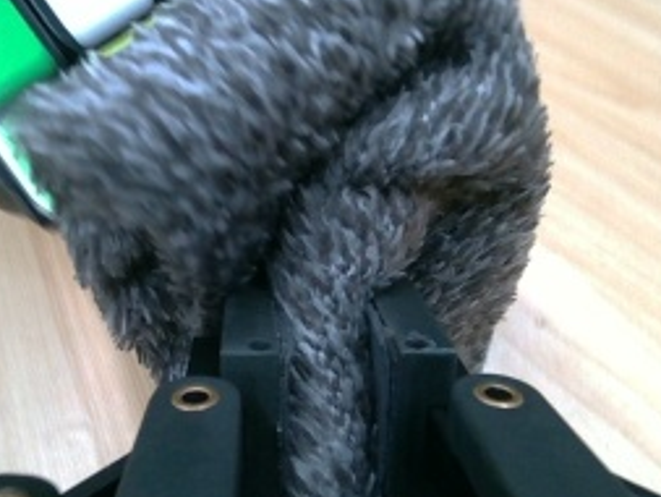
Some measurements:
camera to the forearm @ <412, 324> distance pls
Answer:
not in view
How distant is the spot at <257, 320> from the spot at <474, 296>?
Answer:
4.7cm
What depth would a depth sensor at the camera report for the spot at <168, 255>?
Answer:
8.2cm
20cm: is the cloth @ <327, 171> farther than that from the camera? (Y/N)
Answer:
N
